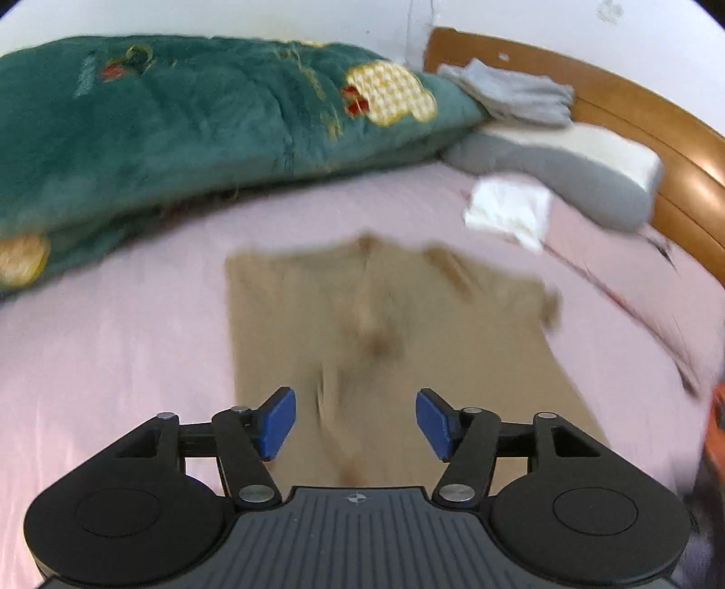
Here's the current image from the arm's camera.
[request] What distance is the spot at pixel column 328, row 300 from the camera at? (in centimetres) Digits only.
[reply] 38.3
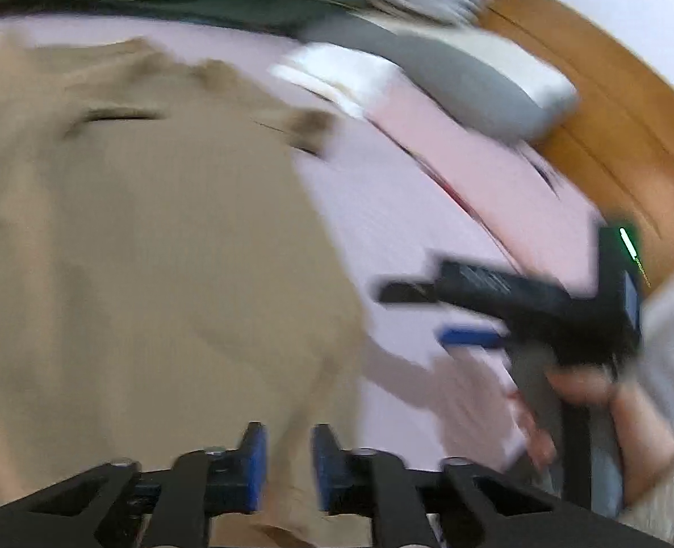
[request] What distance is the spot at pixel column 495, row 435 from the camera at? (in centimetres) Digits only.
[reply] 33.3
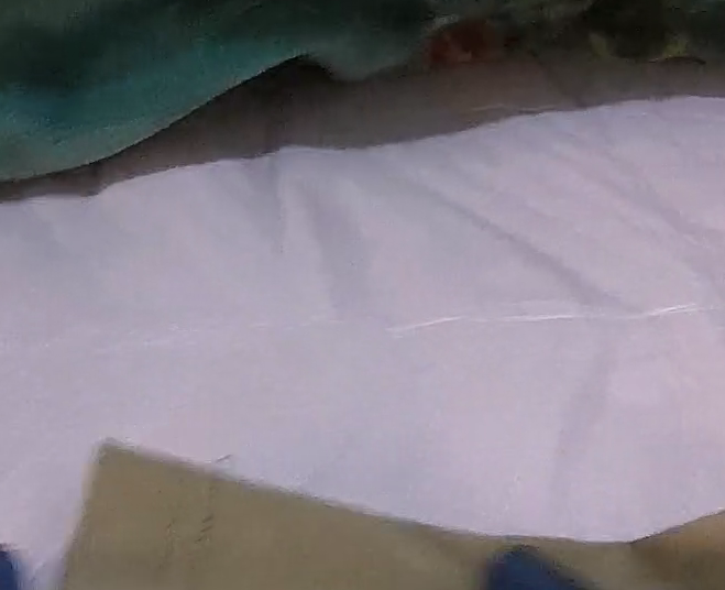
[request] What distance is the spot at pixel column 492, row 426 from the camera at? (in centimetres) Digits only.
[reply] 18.0
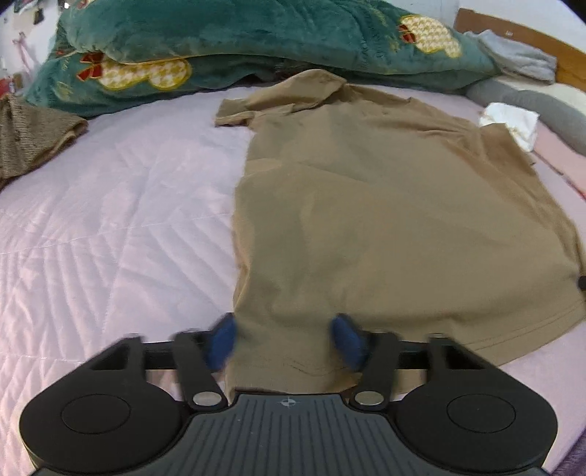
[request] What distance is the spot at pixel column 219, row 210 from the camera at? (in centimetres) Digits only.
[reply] 24.3
